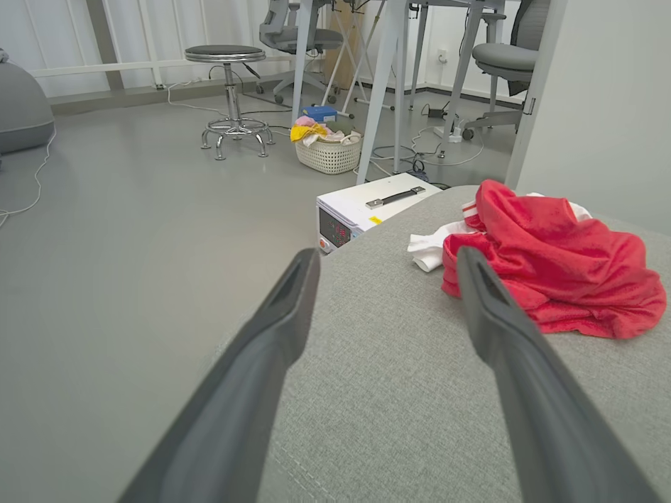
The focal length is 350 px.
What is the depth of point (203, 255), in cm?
102.5
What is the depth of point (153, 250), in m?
1.05
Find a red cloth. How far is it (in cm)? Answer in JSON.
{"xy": [567, 264], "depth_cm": 26.0}
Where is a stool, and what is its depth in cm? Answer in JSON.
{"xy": [233, 125], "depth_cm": 165.3}
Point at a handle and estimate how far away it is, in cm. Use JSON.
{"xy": [576, 466], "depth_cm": 4.9}
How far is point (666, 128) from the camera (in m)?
0.58
